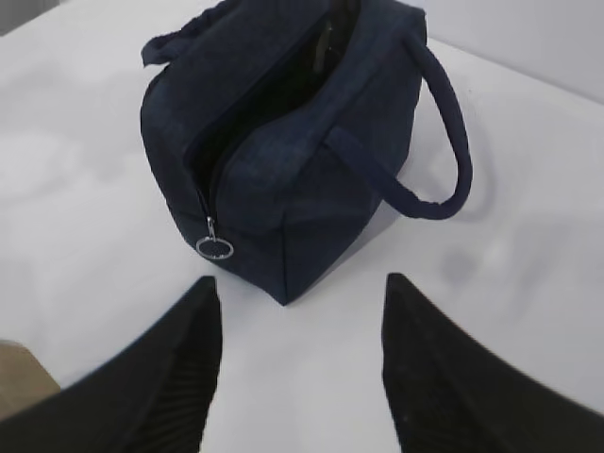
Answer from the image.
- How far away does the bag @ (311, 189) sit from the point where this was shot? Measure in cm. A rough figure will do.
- 30 centimetres.
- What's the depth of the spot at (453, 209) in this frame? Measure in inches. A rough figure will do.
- 12 inches.
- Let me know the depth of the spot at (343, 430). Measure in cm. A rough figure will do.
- 35 centimetres.
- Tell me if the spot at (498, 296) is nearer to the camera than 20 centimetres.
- No.
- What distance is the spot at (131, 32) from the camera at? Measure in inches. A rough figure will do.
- 27 inches.
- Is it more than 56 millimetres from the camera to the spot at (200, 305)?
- Yes.
